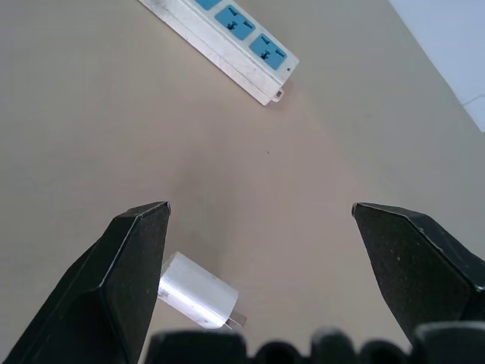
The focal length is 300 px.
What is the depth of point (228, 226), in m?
0.221
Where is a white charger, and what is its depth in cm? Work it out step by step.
Position in the image: (197, 291)
Edge pixels: (187, 316), (214, 276)
Apparent span = √((214 - 187)² + (316 - 276)²) = 48 px
Real span ≈ 2.7 cm
Distance from the camera = focal length · real span / apparent span = 300 · 2.7 / 48 = 16.9 cm
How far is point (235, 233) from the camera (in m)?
0.221
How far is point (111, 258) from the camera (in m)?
0.063
